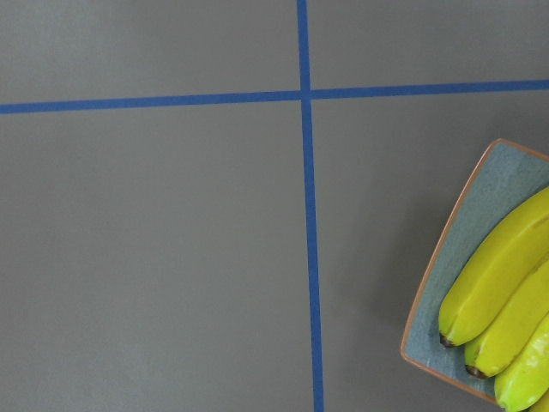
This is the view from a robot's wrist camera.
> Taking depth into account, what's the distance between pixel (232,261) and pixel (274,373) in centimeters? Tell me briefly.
Looks like 12.2 cm.
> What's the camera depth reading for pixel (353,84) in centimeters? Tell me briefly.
Estimated at 40.4 cm.
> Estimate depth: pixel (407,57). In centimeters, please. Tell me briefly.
Approximately 40.3 cm.
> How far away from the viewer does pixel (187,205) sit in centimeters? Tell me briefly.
I'd estimate 40.8 cm.
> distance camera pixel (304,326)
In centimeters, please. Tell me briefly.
It's 40.5 cm away.
